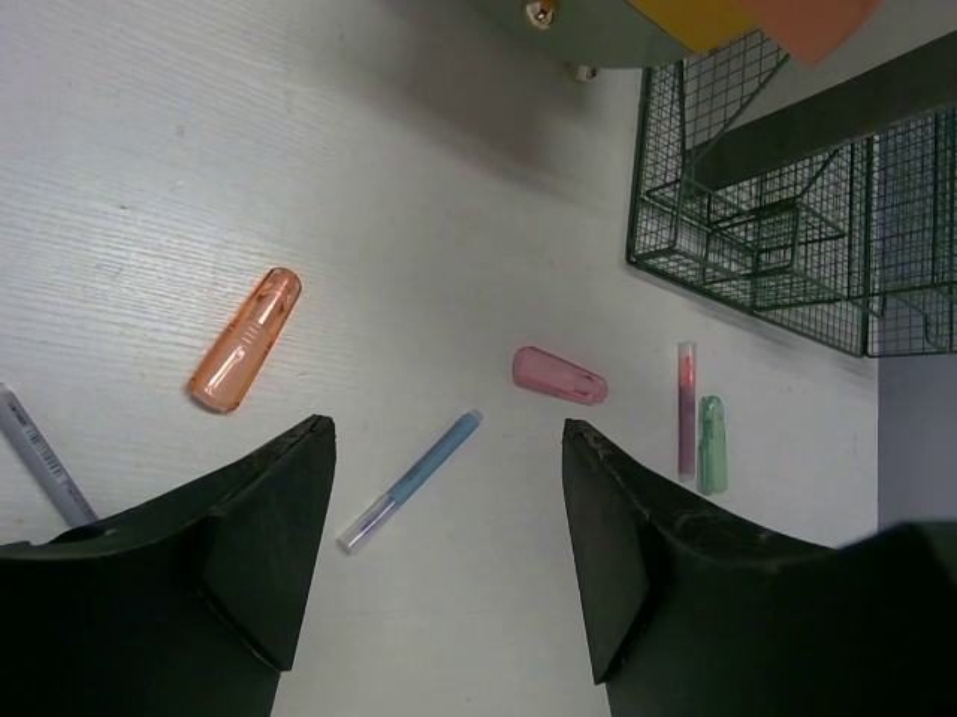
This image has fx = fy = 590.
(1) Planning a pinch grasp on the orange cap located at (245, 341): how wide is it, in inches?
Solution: about 1.0 in
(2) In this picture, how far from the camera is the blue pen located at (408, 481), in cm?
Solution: about 36.1 cm
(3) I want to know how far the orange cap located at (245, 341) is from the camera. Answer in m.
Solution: about 0.310 m
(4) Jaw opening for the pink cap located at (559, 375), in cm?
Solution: about 2.7 cm
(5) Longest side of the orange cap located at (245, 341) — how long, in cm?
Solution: about 8.6 cm
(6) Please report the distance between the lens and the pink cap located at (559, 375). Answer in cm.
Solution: about 42.5 cm
